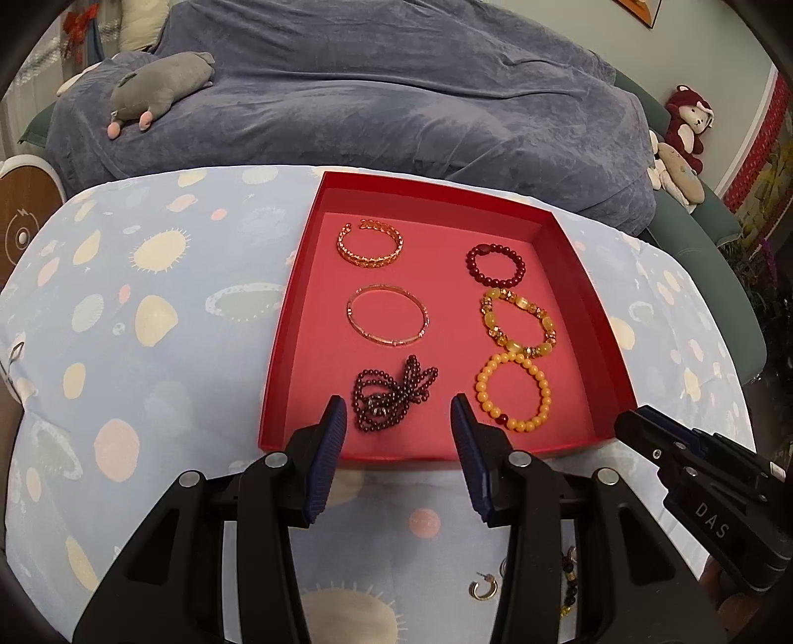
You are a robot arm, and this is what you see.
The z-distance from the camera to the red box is 20.0 cm.
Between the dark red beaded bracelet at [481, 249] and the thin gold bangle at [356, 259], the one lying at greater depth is the dark red beaded bracelet.
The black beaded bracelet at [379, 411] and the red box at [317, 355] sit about 5.7 cm from each other.
